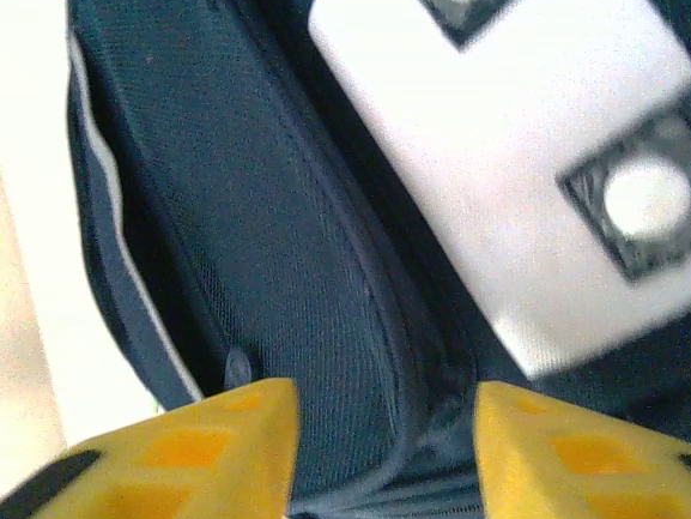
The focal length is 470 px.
Report the distance the bag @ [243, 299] lies ahead of the fingertips along the gripper's heading.
(A) 0.067 m
(B) 0.034 m
(C) 0.017 m
(A) 0.067 m
If the gripper were to line up with the backpack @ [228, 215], would it shift left or right?
(A) left
(B) right
(A) left
Does the bag appear on the left or right relative to the tool tip?
(A) left
(B) right
(A) left
wrist cam: the backpack above or below the jaws' center line, how far
up 0.006 m
